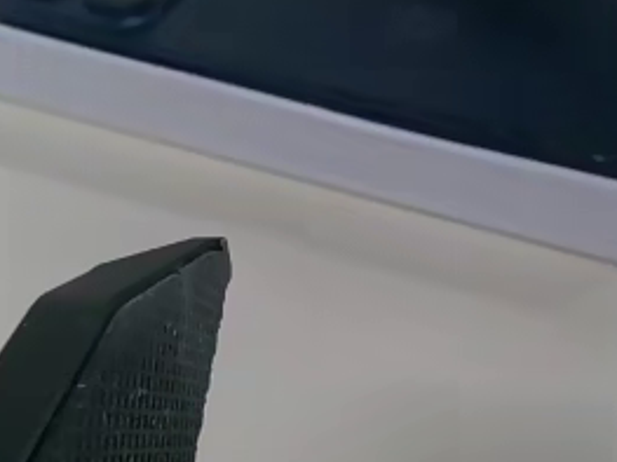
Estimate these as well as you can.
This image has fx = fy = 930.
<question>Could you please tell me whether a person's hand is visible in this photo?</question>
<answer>No, there isn't one.</answer>
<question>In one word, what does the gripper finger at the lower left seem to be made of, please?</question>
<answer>Plastic</answer>
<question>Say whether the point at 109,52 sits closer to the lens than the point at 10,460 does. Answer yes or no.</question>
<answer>No.</answer>
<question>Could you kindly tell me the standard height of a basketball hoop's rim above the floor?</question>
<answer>10 feet (about 3.05 m)</answer>
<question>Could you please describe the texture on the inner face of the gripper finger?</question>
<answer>It has a grid-like pattern of small raised bumps.</answer>
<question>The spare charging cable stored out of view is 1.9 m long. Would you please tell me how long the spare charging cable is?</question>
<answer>1.9 m</answer>
